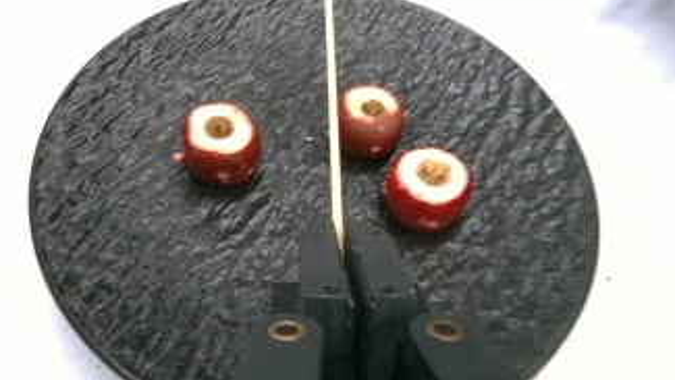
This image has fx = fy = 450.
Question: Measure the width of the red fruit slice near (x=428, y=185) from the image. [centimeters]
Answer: Around 2.9cm

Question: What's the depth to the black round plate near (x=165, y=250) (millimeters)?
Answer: Around 155mm

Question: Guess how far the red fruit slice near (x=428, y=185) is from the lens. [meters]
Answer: Around 0.157m

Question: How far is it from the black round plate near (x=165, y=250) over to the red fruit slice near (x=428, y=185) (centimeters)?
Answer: Around 9.4cm

